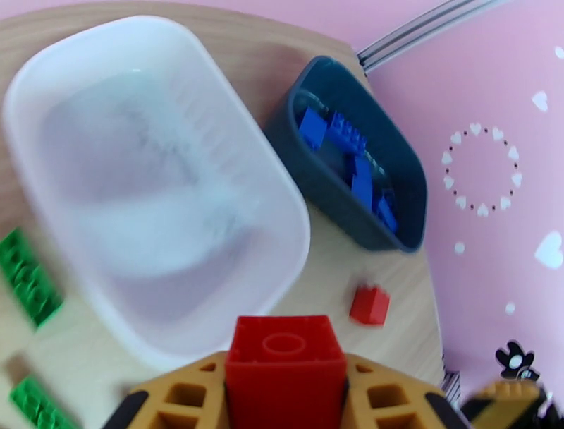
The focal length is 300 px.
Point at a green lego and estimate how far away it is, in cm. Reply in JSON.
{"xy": [39, 300], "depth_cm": 13.6}
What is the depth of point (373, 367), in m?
0.078
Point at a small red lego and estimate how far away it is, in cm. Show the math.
Position in the image: (371, 303)
Edges: (365, 324), (375, 285)
Size in pixels = sqrt((375 - 365)**2 + (324 - 285)**2) = 40 px
Real size ~ 4.6 cm
Depth = focal length * real size / size in pixels = 300 * 4.6 / 40 = 34.5 cm
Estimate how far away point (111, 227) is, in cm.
19.4
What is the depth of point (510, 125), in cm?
37.8
